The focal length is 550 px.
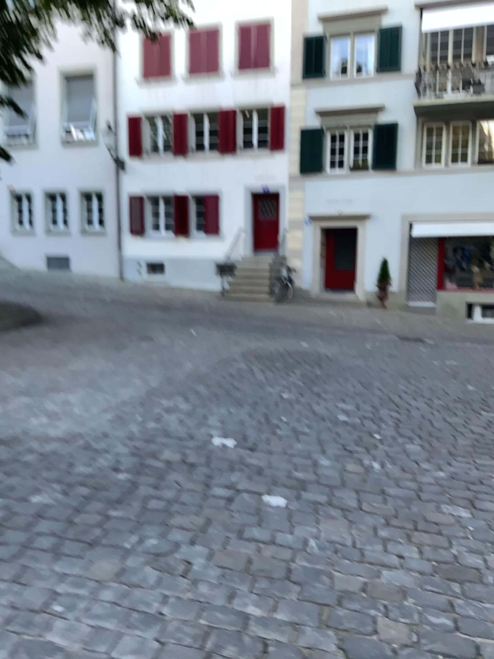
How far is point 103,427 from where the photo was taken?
389cm

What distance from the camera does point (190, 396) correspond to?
193 inches

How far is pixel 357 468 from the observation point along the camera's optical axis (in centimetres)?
343

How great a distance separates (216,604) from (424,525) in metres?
1.24

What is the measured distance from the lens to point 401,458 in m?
3.66

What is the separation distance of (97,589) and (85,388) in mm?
3005

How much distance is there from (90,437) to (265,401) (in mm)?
1758

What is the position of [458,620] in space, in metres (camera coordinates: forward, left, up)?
(2.01, -0.77, -1.08)

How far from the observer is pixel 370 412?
4781 millimetres

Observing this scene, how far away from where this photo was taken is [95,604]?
6.42ft

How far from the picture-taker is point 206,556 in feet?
7.60

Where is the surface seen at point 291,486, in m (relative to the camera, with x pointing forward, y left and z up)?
(3.09, -0.25, -0.92)

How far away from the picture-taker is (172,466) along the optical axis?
3287 millimetres

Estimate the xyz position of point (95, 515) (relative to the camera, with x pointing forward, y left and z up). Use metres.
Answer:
(2.62, 0.72, -0.91)

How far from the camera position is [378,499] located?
3.00 meters

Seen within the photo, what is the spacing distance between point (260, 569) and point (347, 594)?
1.18 feet

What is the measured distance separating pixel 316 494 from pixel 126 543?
1096mm
